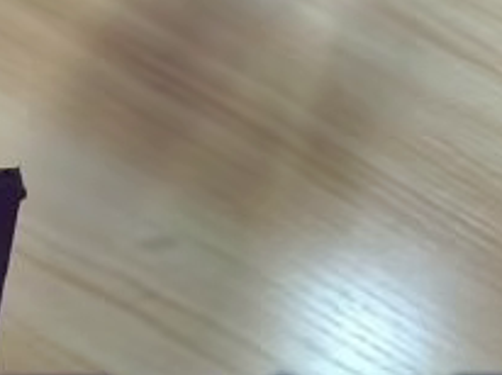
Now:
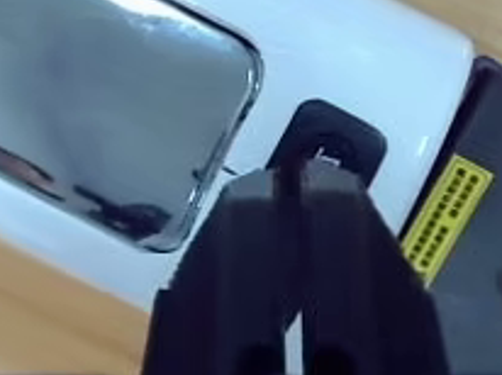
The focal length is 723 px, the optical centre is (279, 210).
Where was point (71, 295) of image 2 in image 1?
out of view
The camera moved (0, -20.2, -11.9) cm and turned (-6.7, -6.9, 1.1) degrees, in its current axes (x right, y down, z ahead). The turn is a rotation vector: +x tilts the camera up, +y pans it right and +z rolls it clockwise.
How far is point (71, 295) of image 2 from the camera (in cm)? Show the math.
In image 1: out of view, so can't triangulate
Depth by eye ≈ 39.2 cm
